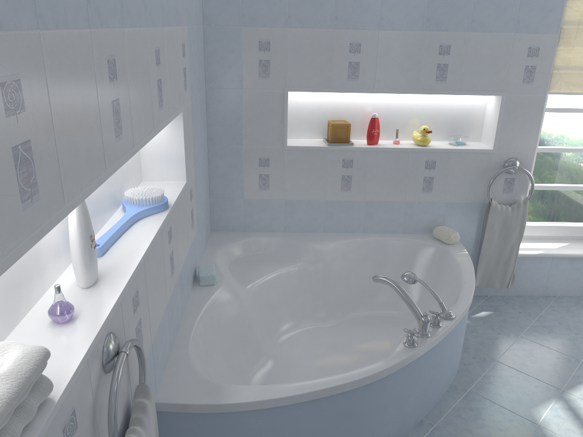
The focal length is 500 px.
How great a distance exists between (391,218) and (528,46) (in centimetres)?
125

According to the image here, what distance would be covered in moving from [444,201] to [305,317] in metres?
1.13

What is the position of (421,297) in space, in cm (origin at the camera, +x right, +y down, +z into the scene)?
(79, 49, 309)

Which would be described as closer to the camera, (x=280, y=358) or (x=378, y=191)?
(x=280, y=358)

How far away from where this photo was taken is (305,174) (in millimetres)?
3081

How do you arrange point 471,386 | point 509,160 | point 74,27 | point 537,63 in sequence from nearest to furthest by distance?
point 74,27 < point 471,386 < point 537,63 < point 509,160

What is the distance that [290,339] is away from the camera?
285 cm

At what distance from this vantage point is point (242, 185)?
10.2 feet

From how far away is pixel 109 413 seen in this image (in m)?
1.18

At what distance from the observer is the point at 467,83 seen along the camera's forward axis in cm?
291

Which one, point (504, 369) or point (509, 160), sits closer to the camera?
point (504, 369)

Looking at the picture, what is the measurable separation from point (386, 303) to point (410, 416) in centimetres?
98

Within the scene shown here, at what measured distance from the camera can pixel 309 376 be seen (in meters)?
2.55

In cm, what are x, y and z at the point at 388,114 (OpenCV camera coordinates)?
(60, -65, 315)

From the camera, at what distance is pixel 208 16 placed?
9.02 ft

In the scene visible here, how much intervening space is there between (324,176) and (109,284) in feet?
6.21

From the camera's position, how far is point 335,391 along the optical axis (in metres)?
1.87

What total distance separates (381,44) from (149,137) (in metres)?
1.69

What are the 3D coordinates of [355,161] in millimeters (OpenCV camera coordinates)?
(388, -347, 3058)

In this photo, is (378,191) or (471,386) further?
(378,191)

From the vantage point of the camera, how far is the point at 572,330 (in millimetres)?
3041

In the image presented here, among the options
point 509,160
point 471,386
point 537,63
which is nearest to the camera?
point 471,386

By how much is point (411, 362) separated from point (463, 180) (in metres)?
1.44
